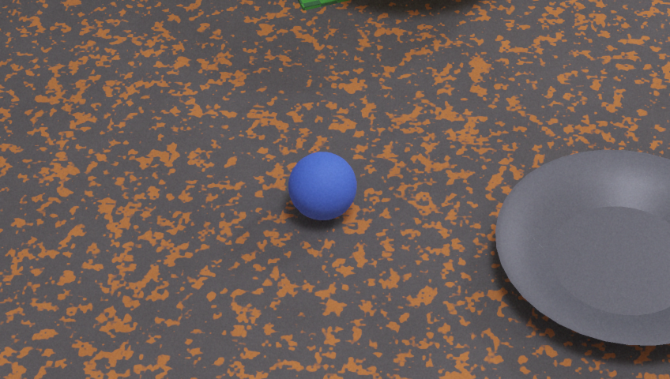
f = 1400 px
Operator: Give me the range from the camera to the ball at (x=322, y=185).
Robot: approximately 79.1cm
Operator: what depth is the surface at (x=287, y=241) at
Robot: approximately 80.9cm
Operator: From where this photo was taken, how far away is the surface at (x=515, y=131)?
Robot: approximately 87.0cm
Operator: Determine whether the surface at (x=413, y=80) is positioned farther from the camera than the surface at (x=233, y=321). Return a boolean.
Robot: true
